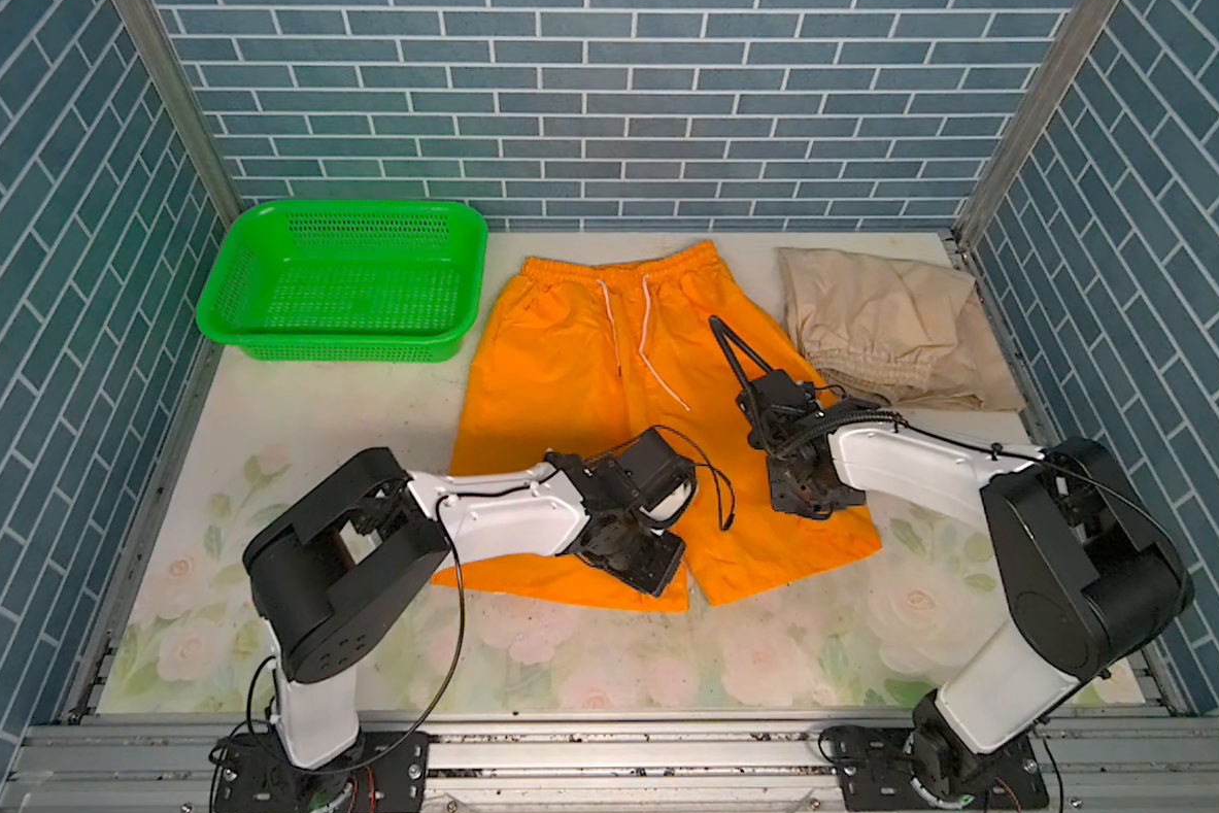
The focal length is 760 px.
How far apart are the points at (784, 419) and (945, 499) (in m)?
0.211
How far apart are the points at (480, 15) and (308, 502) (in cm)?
70.3
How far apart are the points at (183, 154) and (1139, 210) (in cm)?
127.4
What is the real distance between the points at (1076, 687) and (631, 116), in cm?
84.0
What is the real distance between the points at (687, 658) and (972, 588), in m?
0.348
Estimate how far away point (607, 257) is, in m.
1.226
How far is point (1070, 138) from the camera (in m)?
1.035
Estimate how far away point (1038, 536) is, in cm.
47.8
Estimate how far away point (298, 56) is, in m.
1.041
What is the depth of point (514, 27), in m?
1.003
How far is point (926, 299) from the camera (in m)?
1.095
